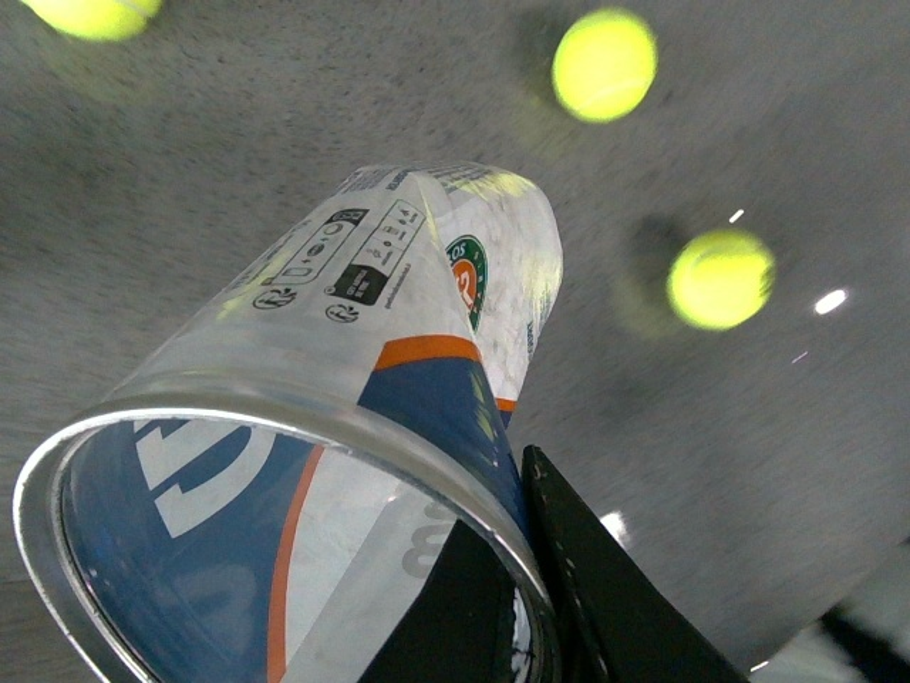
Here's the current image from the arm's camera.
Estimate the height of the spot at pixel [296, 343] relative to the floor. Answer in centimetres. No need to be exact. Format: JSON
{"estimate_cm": 26}
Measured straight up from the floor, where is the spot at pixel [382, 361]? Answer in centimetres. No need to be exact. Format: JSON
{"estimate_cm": 26}
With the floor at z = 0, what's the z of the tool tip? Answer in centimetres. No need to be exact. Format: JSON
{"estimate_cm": 24}
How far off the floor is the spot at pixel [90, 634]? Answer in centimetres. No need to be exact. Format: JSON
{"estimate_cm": 23}
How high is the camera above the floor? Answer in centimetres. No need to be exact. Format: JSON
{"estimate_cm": 33}
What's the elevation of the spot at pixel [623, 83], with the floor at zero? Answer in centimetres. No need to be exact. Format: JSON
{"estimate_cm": 6}
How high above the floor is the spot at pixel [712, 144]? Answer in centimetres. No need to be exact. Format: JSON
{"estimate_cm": 0}
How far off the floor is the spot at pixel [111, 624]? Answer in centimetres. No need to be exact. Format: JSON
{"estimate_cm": 23}
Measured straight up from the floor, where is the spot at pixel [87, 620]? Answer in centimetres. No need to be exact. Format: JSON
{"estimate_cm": 23}
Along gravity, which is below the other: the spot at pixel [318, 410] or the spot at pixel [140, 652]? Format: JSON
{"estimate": "spot at pixel [140, 652]"}
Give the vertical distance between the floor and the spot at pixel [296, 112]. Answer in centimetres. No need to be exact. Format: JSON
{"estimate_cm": 0}
